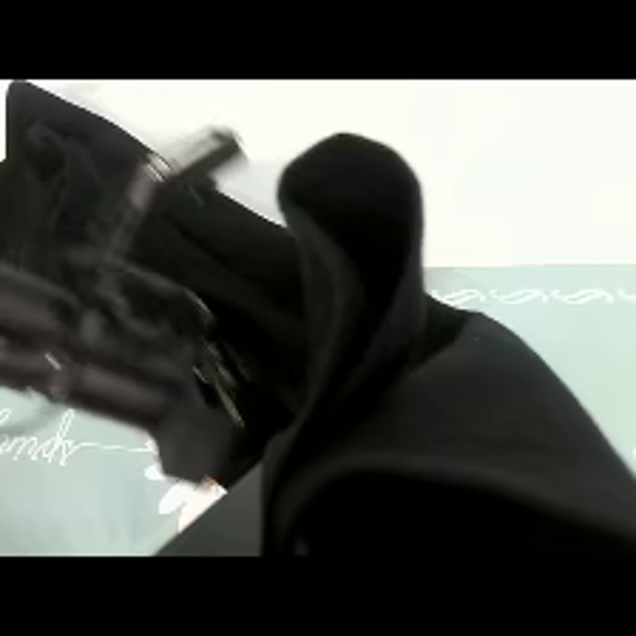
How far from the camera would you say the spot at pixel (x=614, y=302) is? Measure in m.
The spot at pixel (x=614, y=302) sits about 0.373 m away.
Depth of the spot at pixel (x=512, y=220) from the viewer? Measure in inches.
I'd estimate 15.7 in.
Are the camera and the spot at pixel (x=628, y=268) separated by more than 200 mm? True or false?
True
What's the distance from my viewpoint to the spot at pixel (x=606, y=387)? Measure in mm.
Around 370 mm.
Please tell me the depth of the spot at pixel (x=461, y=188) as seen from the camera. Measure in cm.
Roughly 41.4 cm from the viewpoint.
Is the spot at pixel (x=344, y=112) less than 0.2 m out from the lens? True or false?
False
